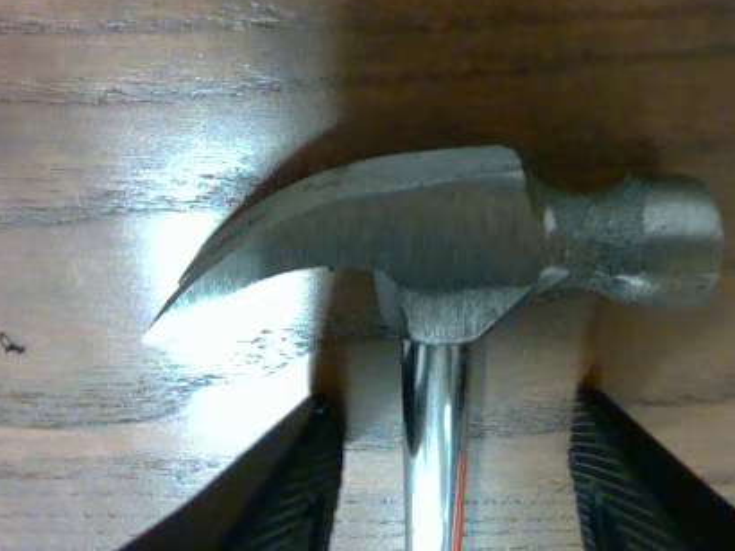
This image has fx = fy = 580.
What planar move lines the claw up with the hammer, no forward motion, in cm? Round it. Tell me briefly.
0 cm right and 4 cm up, then it's aligned.

